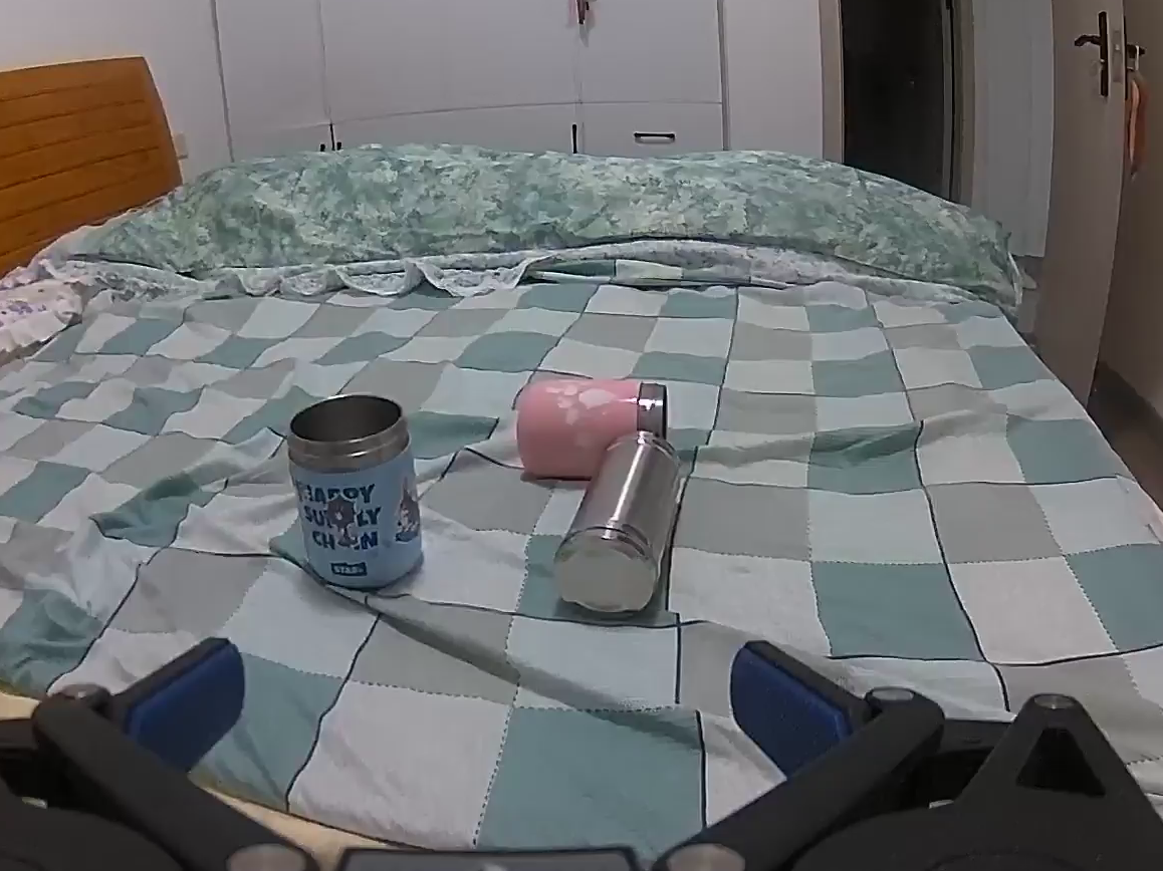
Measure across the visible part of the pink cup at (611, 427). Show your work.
True size: about 11.5 cm
Edges: (516, 427), (666, 427)
Size in the image = 666 - 516 = 150 px
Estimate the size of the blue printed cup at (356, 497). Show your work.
True size: about 12.9 cm
Edges: (340, 397), (371, 587)
Size in the image = sqrt((371 - 340)^2 + (587 - 397)^2) = 193 px
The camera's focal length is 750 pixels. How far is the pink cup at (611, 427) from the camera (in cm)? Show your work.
Distance from the camera = focal length * true size / size in the image = 750 * 11.5 / 150 = 57.5 cm
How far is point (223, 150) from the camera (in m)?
2.365
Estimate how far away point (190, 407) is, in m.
0.801
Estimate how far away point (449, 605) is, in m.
0.467
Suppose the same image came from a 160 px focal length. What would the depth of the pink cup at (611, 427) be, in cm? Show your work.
Distance from the camera = focal length * true size / size in the image = 160 * 11.5 / 150 = 12.3 cm
